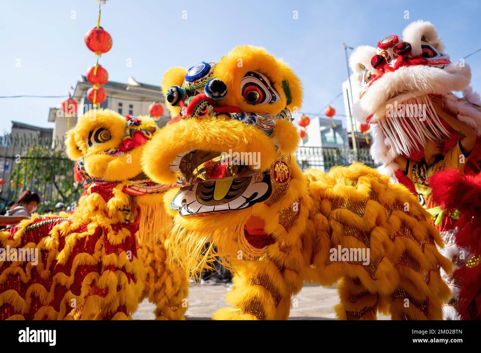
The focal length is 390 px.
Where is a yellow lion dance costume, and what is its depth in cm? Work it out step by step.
Location: (284, 202)
Edge pixels: (164, 91), (441, 317)
Span in the image = sqrt((441 - 164)^2 + (317 - 91)^2) = 357 px
Physical span ≈ 165.7 cm
Depth = focal length * physical span / span in the image = 390 * 165.7 / 357 = 181.0 cm
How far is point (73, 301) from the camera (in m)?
2.180
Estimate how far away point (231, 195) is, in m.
1.690
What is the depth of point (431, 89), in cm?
215.3
